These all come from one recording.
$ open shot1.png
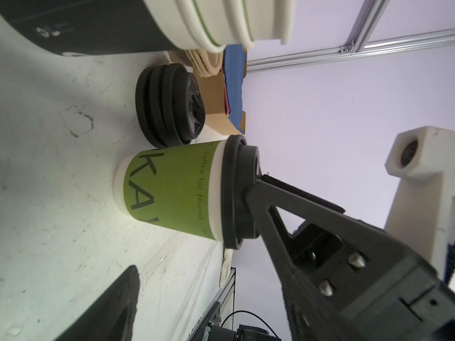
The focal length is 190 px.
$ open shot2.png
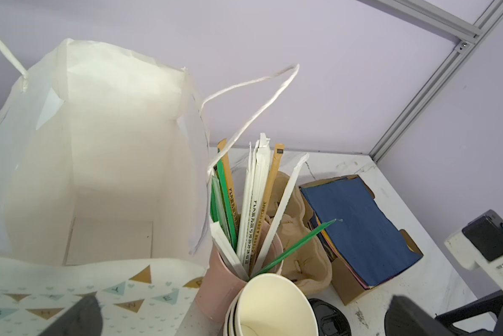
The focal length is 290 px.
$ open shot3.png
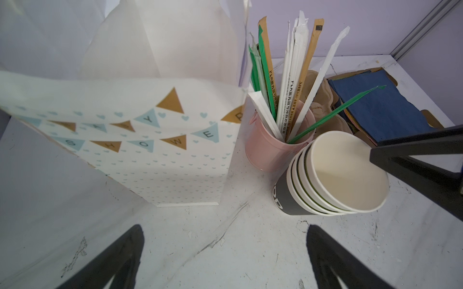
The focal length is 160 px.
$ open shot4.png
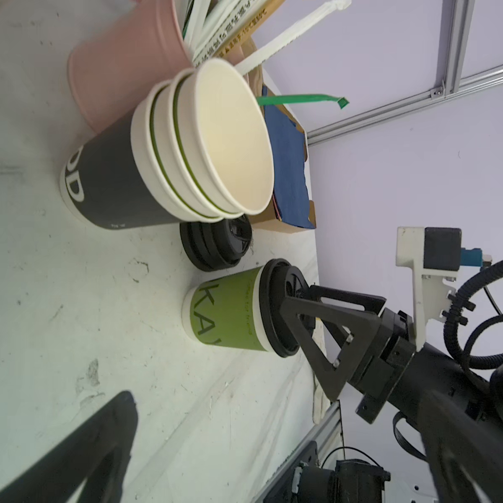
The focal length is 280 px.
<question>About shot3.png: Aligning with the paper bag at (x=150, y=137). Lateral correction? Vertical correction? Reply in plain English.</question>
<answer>To center the paper bag at (x=150, y=137) on the tool axis, the gripper moves 1.8 in left and 1.9 in up.</answer>
